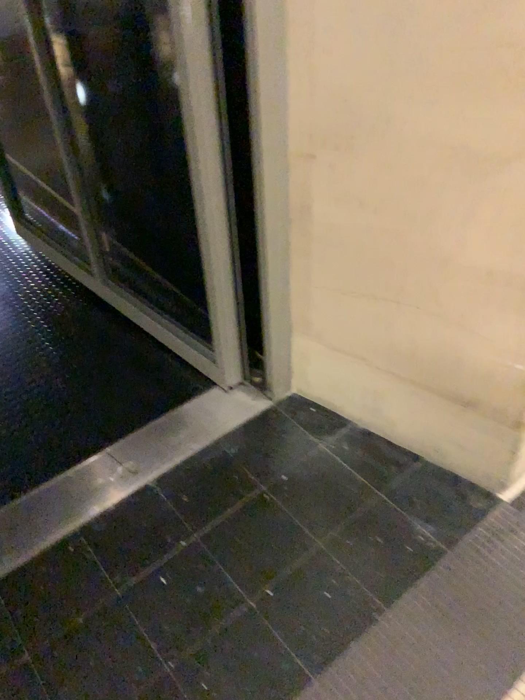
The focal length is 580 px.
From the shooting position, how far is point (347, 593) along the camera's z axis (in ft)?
3.94

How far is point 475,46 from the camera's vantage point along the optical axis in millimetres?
884

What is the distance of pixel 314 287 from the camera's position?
4.54 feet

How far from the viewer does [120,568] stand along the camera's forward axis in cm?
127

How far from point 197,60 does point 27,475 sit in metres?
1.08

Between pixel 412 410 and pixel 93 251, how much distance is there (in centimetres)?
119

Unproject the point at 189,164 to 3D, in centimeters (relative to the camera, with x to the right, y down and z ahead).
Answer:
(-16, -40, 129)

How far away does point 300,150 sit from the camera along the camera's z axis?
1181 mm

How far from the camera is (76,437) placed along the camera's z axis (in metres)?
1.59

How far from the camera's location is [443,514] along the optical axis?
133cm

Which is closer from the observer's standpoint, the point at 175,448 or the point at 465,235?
the point at 465,235

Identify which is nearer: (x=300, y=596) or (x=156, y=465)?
(x=300, y=596)

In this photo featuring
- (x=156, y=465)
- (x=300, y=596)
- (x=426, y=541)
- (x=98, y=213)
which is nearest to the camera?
(x=300, y=596)

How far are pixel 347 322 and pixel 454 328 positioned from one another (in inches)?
10.6

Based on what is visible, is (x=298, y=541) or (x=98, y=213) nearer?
(x=298, y=541)

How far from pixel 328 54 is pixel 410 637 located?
3.61 ft

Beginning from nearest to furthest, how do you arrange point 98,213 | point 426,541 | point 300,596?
1. point 300,596
2. point 426,541
3. point 98,213

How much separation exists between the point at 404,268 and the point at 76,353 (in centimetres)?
115

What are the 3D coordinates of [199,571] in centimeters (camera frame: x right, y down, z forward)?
(-13, 50, 126)

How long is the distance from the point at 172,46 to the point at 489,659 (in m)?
1.36

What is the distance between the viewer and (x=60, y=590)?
124 cm

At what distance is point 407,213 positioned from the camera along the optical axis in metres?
1.12

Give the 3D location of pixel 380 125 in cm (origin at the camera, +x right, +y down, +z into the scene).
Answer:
(22, -39, 105)
